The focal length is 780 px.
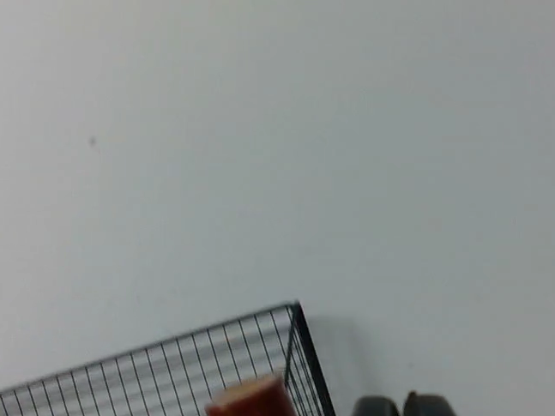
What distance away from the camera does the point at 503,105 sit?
54.6 cm

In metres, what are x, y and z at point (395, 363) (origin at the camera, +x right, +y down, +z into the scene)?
(0.090, 0.120, 0.589)

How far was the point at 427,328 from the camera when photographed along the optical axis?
579 millimetres

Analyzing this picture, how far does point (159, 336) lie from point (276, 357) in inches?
3.74

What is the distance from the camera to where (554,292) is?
0.55 meters

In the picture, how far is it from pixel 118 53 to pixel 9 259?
18.6cm

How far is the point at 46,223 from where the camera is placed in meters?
0.64

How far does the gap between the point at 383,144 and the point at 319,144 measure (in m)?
0.05

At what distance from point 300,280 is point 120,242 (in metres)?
0.14

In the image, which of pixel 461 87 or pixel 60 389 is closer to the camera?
pixel 461 87

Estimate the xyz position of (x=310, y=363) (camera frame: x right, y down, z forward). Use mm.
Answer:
(25, 119, 592)

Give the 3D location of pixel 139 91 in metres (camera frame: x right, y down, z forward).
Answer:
(-0.102, -0.086, 0.606)

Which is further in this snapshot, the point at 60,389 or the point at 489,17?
the point at 60,389

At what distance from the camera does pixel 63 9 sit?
0.61 m

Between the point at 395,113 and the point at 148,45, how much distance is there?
0.622 ft

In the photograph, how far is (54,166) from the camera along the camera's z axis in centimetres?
62.8

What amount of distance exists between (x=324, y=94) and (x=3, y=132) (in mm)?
250

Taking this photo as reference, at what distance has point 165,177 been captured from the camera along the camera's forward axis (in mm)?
609

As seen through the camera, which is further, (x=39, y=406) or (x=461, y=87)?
(x=39, y=406)

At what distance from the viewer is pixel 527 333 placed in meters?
0.56

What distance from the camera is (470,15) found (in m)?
0.55
